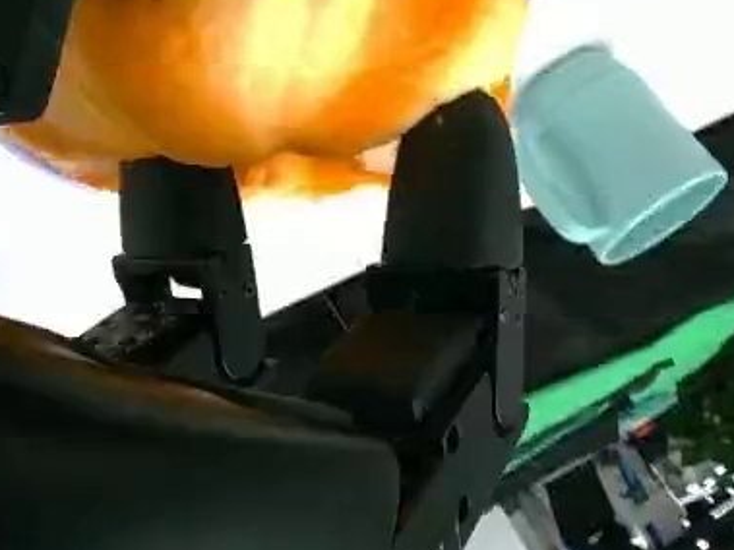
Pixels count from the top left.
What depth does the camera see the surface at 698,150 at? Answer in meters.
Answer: I'd say 0.367 m.
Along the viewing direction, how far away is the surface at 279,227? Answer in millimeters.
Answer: The depth is 396 mm.
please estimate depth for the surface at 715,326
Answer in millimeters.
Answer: I'd say 988 mm.
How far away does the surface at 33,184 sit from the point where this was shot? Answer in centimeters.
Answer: I'd estimate 27.7 cm.
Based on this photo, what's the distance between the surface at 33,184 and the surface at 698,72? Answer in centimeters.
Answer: ~42.8 cm
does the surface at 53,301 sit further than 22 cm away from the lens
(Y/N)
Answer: Y.
